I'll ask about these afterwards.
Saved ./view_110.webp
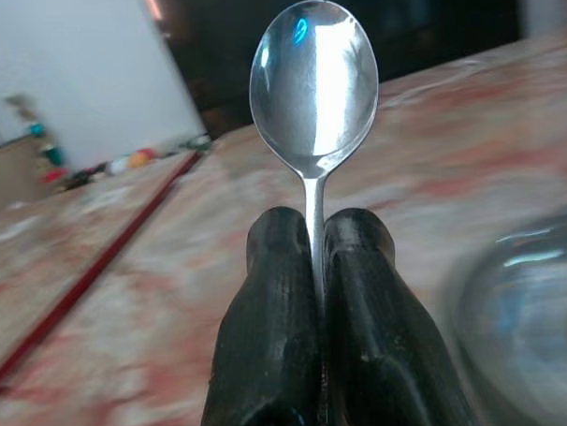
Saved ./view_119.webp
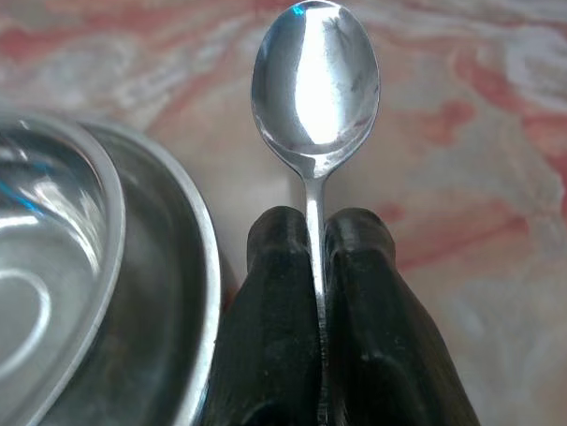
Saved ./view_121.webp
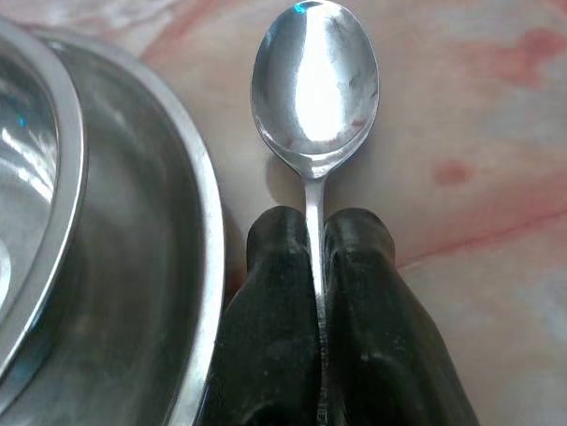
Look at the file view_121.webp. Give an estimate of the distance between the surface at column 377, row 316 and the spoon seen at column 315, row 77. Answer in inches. 3.2
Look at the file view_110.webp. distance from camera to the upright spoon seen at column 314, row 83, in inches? 4.7
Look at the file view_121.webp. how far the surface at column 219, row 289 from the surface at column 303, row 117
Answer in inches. 2.4
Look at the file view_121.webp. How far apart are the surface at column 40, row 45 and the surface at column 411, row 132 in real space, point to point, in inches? 4.6
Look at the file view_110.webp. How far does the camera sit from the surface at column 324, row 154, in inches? 4.5
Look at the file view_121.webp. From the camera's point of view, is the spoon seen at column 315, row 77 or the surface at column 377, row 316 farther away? spoon seen at column 315, row 77
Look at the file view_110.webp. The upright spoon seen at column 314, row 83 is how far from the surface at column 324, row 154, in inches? 0.9
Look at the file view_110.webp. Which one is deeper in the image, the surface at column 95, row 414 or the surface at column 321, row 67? surface at column 95, row 414
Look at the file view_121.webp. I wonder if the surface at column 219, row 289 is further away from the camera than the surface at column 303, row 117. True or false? False
